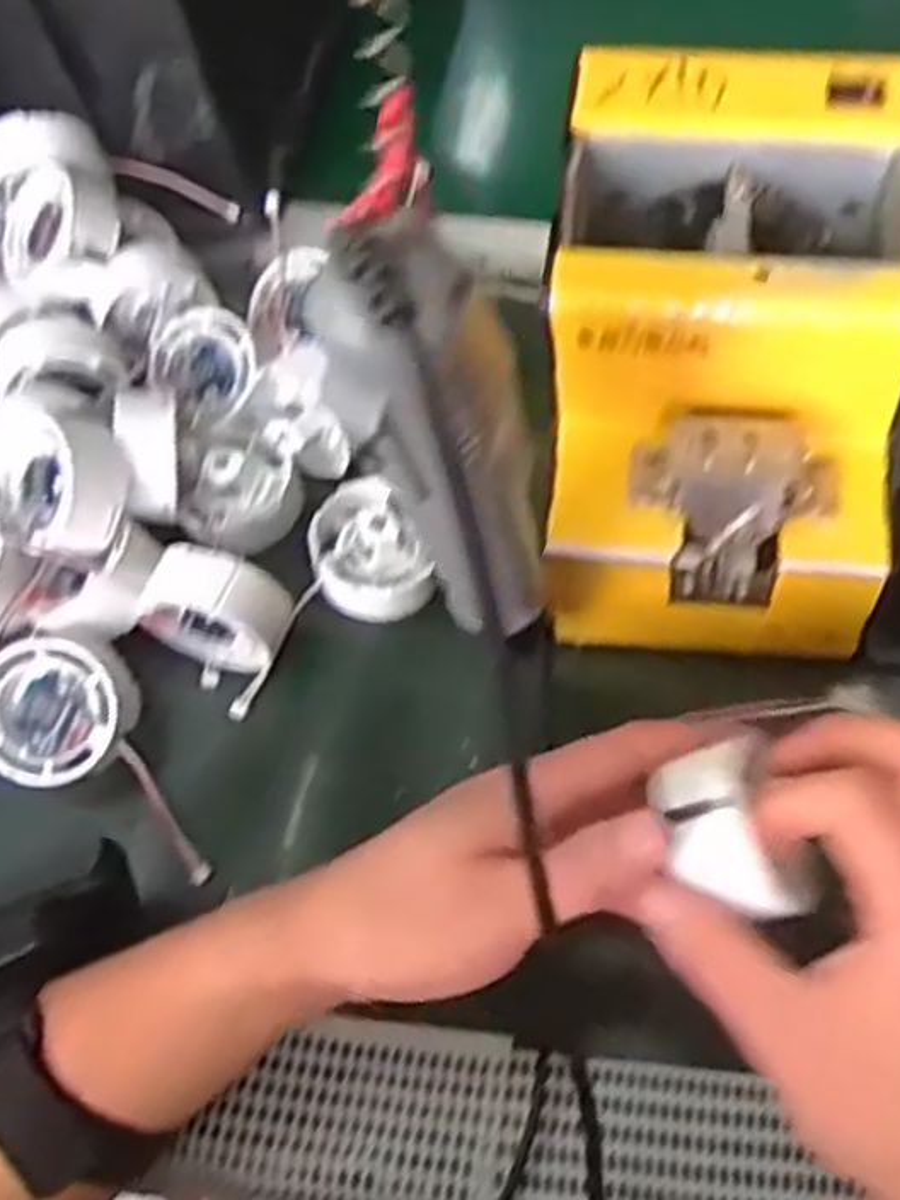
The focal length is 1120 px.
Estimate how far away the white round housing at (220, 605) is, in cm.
45.2
